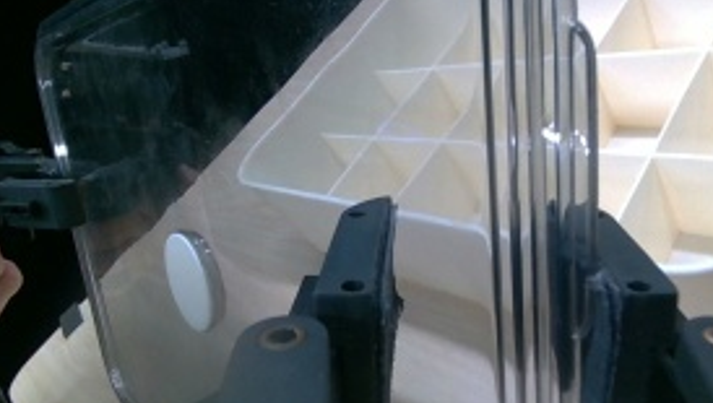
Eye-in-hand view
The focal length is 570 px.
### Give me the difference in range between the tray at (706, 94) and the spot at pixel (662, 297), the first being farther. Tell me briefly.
Around 16.0 centimetres, I think.

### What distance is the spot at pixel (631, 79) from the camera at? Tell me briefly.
26.1 centimetres or so.

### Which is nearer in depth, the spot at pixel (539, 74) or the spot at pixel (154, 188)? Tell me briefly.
That's the spot at pixel (539, 74).

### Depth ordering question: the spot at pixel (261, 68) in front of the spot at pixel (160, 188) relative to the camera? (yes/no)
Yes.

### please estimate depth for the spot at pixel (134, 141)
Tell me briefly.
25.4 centimetres.

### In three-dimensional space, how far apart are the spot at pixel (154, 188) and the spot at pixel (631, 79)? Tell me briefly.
Straight line: 22.4 centimetres.

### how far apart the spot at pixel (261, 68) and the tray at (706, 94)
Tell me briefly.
It comes to 18.6 centimetres.

